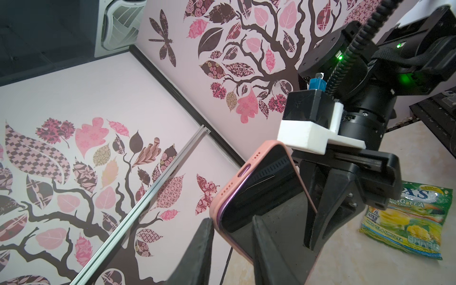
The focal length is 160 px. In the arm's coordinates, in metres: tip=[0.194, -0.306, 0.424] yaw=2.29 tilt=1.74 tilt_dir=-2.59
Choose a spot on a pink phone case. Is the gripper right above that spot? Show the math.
Pink phone case: at (222, 199)
Spot straight below the gripper: (229, 228)
Gap right in the picture ≈ 0.005 m (measured parallel to the ground, though from here the point appears left of the landing spot)
Gap up in the picture ≈ 0.010 m
Picture right, in the arm's axes = (cos(yaw), sin(yaw)) = (cos(2.29), sin(2.29)) = (-0.659, 0.752)
Picture up, in the arm's axes = (-sin(yaw), cos(yaw)) = (-0.752, -0.659)
Move = gap right · picture right + gap up · picture up = 0.005 · (-0.659, 0.752) + 0.010 · (-0.752, -0.659) = (-0.011, -0.003) m
Goal = tip + move = (0.194, -0.306) + (-0.011, -0.003) = (0.183, -0.309) m
Length of the move = √((-0.011)² + (-0.003)²) = 0.011 m
Lined up (within 0.02 m)? 0.011 < 0.02, so yes
